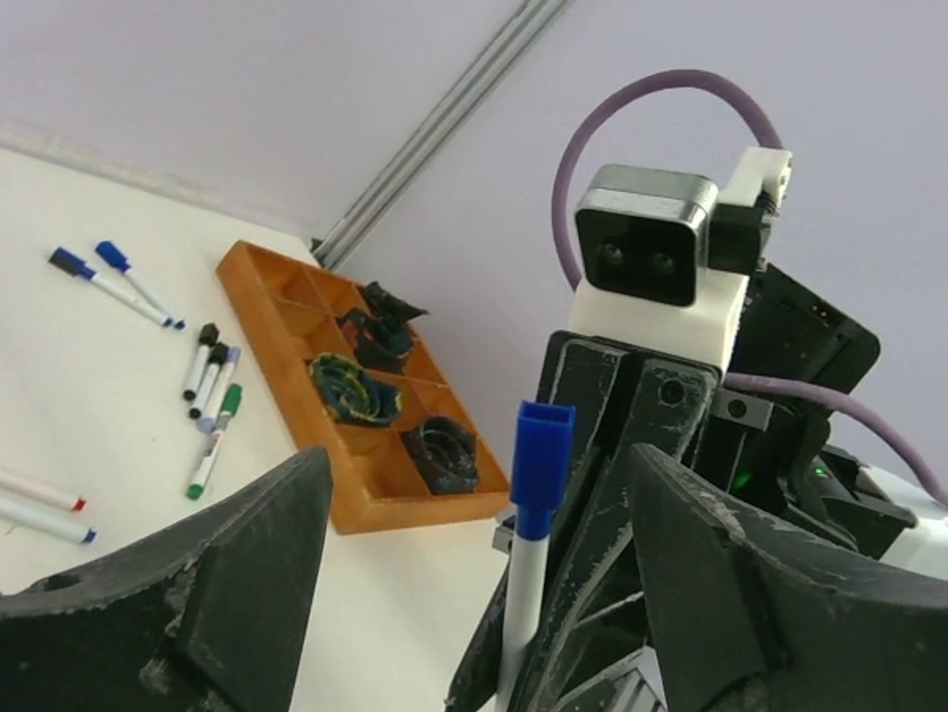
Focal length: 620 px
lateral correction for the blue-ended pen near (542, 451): Right.
